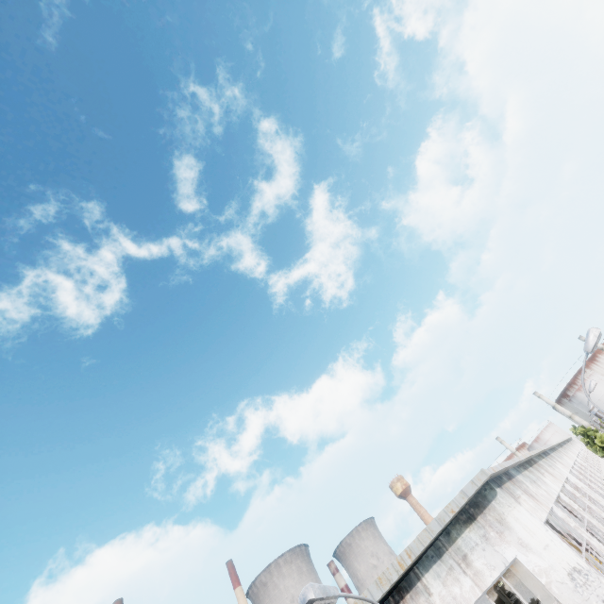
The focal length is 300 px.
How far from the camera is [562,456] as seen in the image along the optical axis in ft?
98.1

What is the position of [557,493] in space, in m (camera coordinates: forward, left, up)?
(15.93, -13.47, -10.08)

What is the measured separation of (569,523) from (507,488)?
399 cm

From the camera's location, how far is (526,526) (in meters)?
10.5

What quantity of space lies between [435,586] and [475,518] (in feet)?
10.2

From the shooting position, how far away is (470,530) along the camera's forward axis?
11.5 metres

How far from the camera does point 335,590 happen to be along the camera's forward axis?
6.50 m

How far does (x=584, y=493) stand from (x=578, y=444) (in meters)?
48.8

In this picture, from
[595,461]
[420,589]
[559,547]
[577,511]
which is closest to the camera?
[559,547]

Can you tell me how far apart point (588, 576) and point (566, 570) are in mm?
514

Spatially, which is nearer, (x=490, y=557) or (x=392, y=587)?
(x=490, y=557)

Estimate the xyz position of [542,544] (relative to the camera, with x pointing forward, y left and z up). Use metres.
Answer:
(10.12, -8.05, -8.12)

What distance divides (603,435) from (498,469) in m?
92.0

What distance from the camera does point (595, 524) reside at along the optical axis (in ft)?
49.9

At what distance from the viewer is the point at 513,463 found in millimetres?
14531

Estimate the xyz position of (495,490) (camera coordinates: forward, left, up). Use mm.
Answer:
(11320, -7270, -7058)

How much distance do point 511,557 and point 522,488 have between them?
3.70m

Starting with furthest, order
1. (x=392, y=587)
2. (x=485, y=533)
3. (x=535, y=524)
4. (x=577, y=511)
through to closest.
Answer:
(x=577, y=511), (x=392, y=587), (x=485, y=533), (x=535, y=524)

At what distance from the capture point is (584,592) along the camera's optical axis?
924cm

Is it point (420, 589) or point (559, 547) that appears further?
point (420, 589)

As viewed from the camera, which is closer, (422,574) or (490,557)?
(490,557)

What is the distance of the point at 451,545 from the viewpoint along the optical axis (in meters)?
11.7

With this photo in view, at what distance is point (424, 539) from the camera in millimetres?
11836
